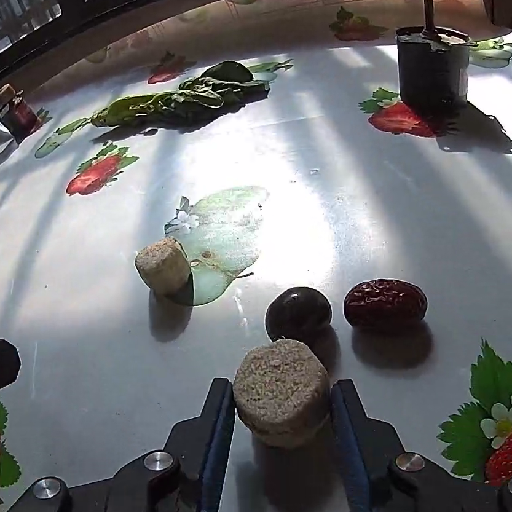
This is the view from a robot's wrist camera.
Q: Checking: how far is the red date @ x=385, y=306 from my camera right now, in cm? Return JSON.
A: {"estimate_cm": 13.6}
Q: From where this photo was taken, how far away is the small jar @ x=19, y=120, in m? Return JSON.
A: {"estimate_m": 0.476}
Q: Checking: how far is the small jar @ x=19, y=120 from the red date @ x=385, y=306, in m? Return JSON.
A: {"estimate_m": 0.652}
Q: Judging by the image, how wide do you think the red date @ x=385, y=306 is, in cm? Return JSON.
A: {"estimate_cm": 2.0}
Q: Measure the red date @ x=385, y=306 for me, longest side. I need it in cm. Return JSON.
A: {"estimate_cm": 3.2}
